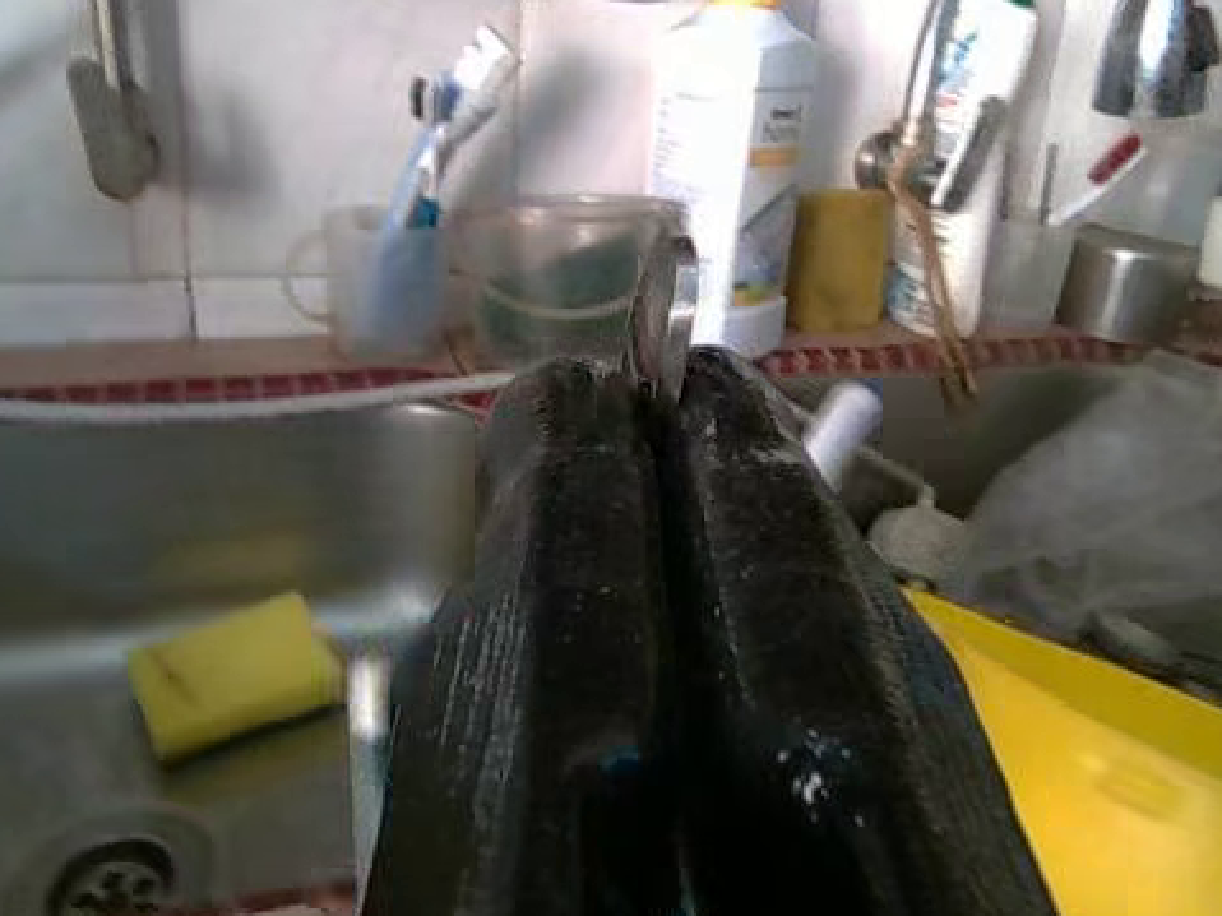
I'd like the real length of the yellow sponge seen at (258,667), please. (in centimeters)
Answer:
9.2 cm
